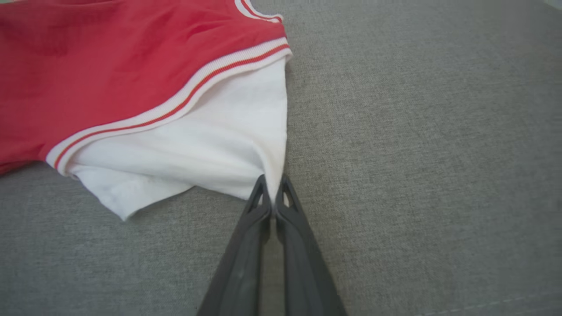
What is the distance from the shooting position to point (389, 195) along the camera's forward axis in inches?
4.17

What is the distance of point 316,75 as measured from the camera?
14.2 centimetres

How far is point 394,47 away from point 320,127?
0.089m

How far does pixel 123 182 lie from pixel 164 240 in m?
0.044

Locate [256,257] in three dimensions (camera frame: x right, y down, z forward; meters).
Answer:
(-0.008, 0.025, 0.067)

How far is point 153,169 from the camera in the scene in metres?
0.118

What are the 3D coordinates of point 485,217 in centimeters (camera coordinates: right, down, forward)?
(9.7, 2.0, 9.9)

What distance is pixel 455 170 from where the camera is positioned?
107 mm

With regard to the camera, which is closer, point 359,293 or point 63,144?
point 359,293

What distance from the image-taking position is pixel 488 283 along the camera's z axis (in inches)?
3.53

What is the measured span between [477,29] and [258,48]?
6.37 inches

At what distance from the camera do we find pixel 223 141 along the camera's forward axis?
12.0 centimetres

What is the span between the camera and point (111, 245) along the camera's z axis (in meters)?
0.108

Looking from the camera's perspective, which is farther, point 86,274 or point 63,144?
point 63,144

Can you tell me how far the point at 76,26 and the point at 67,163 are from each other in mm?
163

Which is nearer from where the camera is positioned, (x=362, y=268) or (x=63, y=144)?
(x=362, y=268)

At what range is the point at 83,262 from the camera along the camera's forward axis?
0.349ft

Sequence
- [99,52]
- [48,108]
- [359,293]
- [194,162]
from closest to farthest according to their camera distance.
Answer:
1. [359,293]
2. [194,162]
3. [48,108]
4. [99,52]

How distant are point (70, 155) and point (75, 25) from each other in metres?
0.160

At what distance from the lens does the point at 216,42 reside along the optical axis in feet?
0.502

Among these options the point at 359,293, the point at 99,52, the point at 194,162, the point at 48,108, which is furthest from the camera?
the point at 99,52

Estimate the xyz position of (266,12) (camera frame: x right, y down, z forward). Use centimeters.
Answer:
(-1.3, -14.6, 18.9)

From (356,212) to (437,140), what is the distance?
61 millimetres
